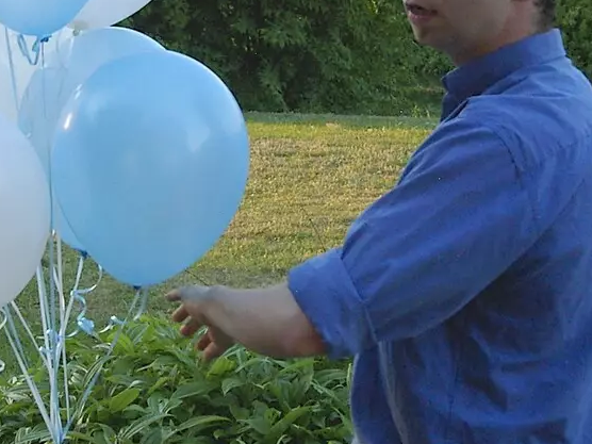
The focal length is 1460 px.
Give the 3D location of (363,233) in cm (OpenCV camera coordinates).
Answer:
(8, 1, 183)

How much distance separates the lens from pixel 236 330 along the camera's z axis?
6.11 ft

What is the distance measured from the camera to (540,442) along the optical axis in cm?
202

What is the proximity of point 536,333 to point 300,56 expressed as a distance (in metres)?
14.0

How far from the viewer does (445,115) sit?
2177mm

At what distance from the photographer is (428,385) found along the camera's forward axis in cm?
201

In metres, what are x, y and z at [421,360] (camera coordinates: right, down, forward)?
(0.17, 0.19, 2.01)

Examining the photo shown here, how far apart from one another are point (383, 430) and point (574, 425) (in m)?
0.27

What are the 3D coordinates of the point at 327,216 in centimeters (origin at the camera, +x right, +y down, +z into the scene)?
(18, -3, 865)

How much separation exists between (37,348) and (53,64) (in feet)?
2.07

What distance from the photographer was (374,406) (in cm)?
215

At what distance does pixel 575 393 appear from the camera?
6.67ft

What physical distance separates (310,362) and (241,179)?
1.71m

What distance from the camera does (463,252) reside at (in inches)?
72.3

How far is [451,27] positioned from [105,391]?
2.34 m

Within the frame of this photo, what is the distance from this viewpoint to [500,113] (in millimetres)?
1914

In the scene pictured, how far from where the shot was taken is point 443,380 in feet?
6.57

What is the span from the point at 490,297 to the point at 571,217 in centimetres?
15
